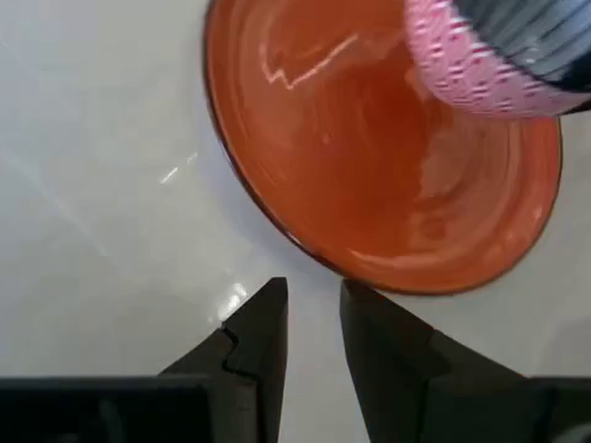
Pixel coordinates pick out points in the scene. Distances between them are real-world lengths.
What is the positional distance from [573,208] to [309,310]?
256 millimetres

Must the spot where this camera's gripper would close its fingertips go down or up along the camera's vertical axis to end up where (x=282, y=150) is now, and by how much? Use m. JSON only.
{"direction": "up", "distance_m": 0.062}

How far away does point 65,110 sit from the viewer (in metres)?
0.21

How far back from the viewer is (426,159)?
0.28 metres

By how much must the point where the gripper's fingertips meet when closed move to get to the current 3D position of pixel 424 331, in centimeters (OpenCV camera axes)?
(1.8, 0.0, -3.5)

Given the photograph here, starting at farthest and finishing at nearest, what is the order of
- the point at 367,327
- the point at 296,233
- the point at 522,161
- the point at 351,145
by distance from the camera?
1. the point at 522,161
2. the point at 351,145
3. the point at 296,233
4. the point at 367,327

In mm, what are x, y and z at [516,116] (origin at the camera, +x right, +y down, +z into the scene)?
(115, -55, 213)

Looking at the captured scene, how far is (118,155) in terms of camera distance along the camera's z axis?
0.21 meters

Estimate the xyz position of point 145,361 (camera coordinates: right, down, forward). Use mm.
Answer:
(-78, 72, 202)

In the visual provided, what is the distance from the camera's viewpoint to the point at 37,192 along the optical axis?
19.7 cm

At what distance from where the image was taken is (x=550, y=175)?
302 mm

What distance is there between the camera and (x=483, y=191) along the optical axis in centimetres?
28.9

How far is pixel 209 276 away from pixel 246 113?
3.73 inches

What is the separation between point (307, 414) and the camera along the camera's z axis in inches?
8.96

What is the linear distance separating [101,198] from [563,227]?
348 millimetres

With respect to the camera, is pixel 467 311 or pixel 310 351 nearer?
pixel 310 351

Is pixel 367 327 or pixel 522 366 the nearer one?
pixel 367 327

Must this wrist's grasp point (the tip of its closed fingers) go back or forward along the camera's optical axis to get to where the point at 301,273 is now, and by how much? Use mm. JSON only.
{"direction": "forward", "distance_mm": 133}

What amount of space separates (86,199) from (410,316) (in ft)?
0.61

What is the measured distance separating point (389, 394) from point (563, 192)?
1.139 feet

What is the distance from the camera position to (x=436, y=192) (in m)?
0.28

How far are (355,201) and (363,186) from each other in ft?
0.04

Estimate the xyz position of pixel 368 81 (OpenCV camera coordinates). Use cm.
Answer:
(4.9, -9.5, 27.4)

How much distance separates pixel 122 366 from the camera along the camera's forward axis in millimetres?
197

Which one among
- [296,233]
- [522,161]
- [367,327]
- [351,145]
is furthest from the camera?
[522,161]

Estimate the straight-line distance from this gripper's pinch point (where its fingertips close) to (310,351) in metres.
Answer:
0.14
